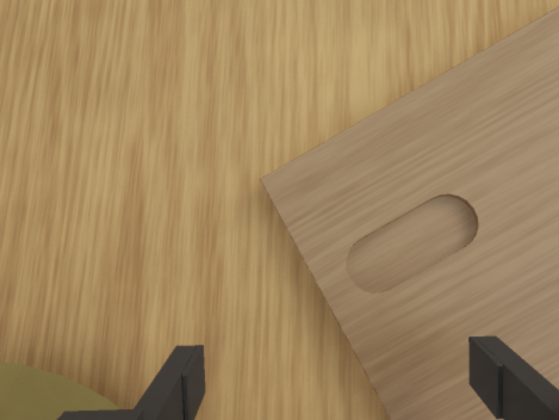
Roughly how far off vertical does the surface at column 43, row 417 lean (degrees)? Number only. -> 82
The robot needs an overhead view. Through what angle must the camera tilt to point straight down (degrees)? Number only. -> 15
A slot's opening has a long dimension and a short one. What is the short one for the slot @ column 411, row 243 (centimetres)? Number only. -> 2.2
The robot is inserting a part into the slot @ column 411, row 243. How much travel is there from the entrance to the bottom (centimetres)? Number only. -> 0.4
